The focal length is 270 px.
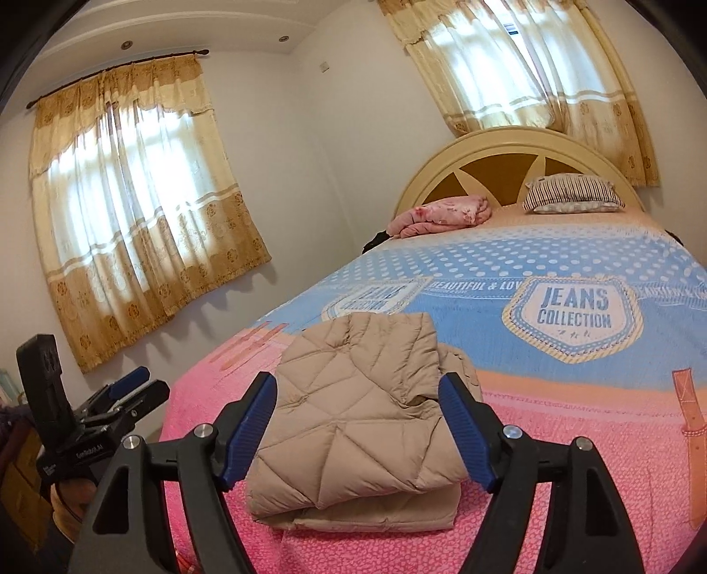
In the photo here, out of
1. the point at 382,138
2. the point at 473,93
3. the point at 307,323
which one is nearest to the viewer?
the point at 307,323

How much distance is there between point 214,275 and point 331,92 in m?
1.935

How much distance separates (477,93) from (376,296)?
168.7 centimetres

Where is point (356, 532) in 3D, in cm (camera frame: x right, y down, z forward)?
(0.2, 26.8, 23.3)

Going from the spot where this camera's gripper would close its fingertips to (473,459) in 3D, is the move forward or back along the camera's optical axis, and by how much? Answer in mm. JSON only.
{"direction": "back", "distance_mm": 49}

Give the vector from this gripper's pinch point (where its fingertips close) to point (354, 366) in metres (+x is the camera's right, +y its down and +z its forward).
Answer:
(-0.002, 0.051, 0.239)

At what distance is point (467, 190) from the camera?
168.3 centimetres

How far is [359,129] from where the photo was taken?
6.584 feet

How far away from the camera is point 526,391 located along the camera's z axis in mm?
324

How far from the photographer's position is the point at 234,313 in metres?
1.805

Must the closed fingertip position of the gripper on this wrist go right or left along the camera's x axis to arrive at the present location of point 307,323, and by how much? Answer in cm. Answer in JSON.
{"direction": "left", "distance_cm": 14.9}

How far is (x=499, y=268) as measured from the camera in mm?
776

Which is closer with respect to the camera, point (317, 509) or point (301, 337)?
point (317, 509)

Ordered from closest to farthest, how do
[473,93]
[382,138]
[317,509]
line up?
[317,509], [473,93], [382,138]

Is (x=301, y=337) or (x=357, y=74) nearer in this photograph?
(x=301, y=337)

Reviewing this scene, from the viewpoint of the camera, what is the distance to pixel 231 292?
1.791 m

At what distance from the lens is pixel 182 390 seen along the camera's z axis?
0.668 meters

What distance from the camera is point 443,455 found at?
21.4 cm

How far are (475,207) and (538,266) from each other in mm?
813

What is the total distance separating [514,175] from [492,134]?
313 millimetres

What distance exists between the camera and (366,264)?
51.20 inches

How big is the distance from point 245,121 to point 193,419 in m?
2.240

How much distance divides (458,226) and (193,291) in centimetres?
164.6

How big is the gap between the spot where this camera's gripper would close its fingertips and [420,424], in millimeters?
159

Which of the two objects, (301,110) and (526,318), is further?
(301,110)

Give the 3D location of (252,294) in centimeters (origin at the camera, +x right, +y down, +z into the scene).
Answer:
(-75.4, -6.2, 190.1)

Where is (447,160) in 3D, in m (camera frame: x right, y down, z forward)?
(0.663, -1.017, 1.682)
